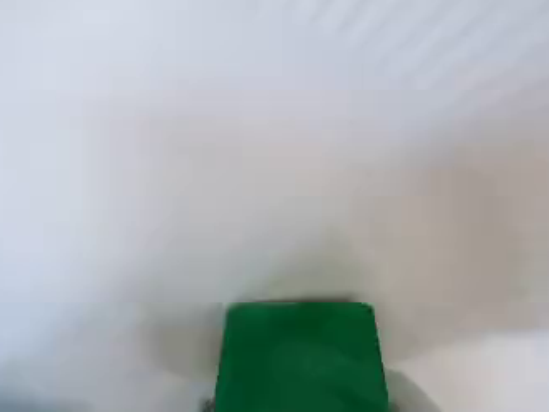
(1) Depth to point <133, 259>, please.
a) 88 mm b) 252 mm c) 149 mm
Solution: a
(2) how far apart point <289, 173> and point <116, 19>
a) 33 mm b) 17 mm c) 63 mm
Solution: a
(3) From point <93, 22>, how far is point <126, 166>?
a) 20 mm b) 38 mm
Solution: a
